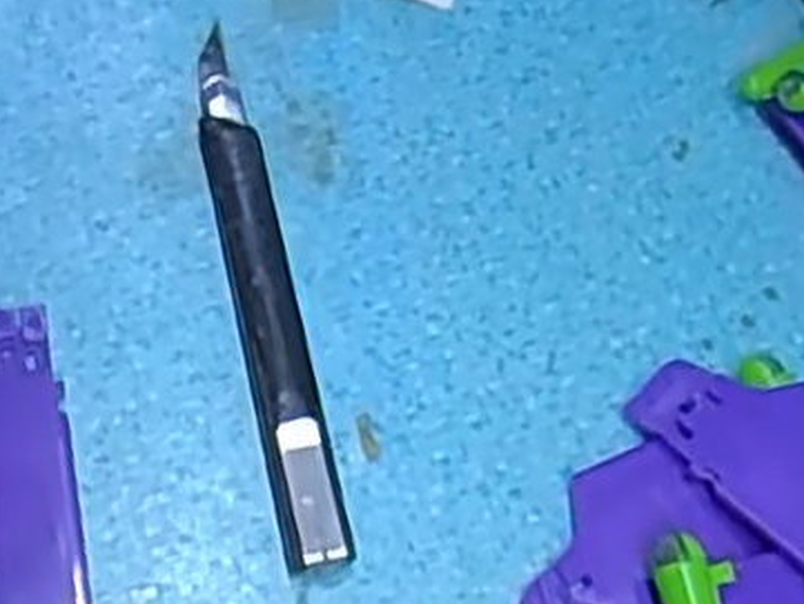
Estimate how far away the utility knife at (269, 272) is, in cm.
35.2
